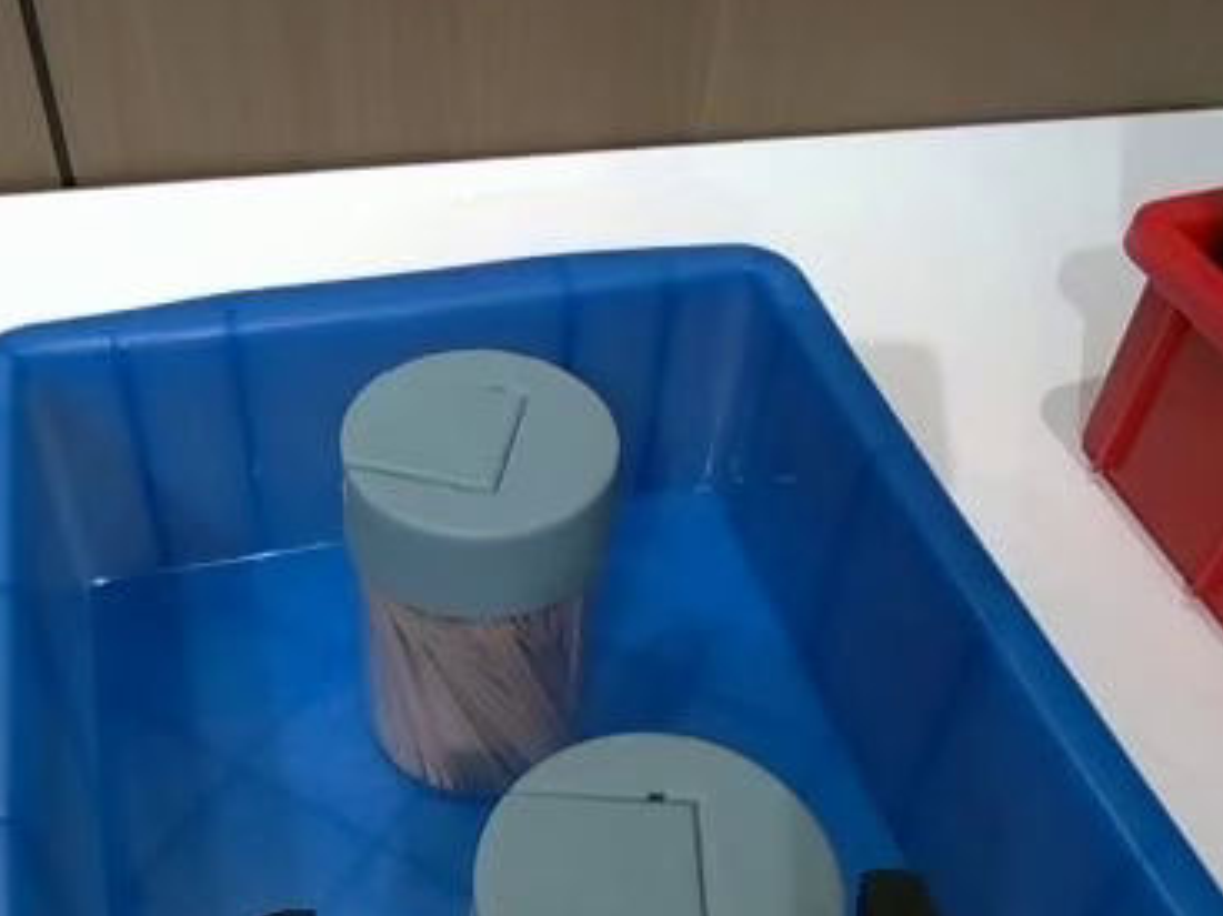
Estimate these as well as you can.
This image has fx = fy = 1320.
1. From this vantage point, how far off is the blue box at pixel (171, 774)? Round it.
roughly 11in
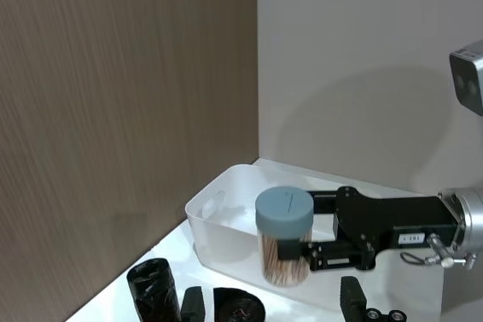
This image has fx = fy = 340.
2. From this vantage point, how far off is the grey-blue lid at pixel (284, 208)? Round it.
roughly 11in
